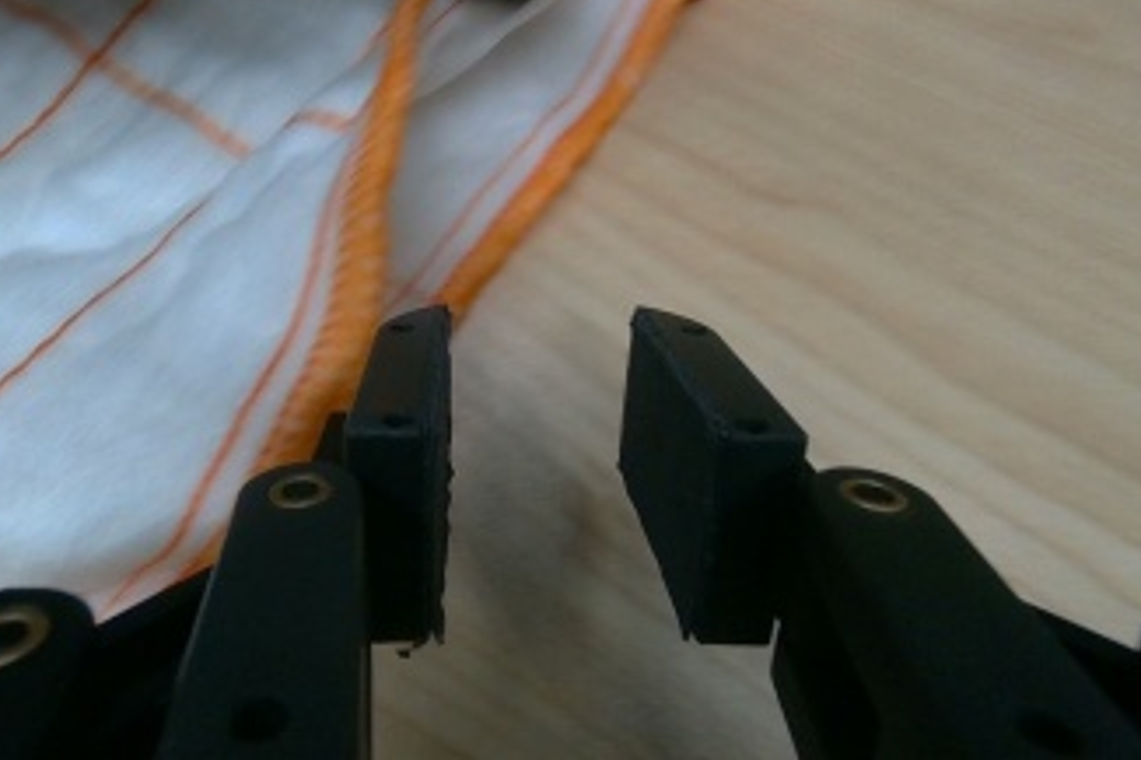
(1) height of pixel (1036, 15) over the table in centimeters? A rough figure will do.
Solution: 0 cm.
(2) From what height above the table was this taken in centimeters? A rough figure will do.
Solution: 11 cm.
